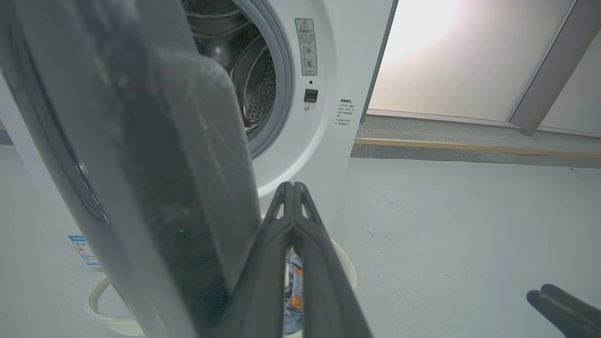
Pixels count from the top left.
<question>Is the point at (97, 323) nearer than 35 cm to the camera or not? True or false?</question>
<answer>false</answer>
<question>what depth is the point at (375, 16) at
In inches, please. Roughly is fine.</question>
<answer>13 in</answer>
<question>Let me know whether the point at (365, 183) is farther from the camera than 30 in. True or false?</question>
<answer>true</answer>
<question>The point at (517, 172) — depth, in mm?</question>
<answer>1296 mm</answer>
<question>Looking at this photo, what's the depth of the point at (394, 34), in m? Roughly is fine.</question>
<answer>1.27 m</answer>
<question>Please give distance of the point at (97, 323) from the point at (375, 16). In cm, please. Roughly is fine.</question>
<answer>80 cm</answer>
